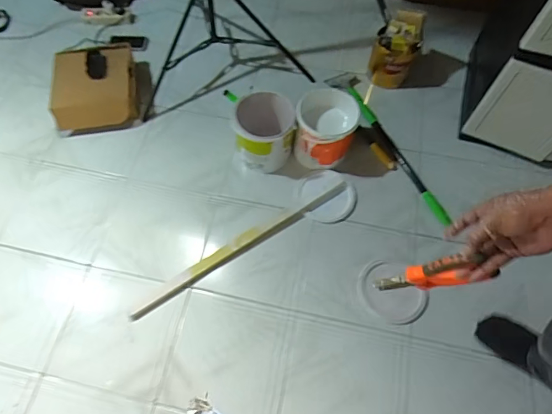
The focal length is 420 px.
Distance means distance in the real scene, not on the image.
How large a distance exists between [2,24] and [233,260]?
1504mm

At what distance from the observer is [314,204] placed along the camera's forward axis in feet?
4.417

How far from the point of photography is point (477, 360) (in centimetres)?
117.0

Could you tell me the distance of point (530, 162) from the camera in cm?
145.4

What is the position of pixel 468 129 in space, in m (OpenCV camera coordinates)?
(0.659, -0.267, 1.506)

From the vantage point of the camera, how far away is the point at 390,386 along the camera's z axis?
1.112 metres

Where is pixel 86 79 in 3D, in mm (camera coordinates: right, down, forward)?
(-670, -449, 1459)

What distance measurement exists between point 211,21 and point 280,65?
305 millimetres

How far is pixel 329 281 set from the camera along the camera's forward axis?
1.249 meters

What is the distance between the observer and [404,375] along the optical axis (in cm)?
112.7

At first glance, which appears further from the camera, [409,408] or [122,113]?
[122,113]

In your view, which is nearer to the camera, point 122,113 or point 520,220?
point 520,220

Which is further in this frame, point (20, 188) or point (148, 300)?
point (20, 188)

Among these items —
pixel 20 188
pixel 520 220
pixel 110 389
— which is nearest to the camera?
pixel 520 220

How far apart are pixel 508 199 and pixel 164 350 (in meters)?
0.895

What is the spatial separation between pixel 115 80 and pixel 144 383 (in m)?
1.038

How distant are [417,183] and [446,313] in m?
0.430

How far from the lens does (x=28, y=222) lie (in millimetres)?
1326

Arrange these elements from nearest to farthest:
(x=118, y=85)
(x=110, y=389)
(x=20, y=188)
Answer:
(x=110, y=389), (x=20, y=188), (x=118, y=85)

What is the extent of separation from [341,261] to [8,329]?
1002 millimetres

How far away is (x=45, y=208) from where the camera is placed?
4.388 ft

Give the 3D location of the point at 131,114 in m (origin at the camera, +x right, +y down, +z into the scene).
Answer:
(-0.521, -0.334, 1.496)

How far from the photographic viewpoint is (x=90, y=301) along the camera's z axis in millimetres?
1234
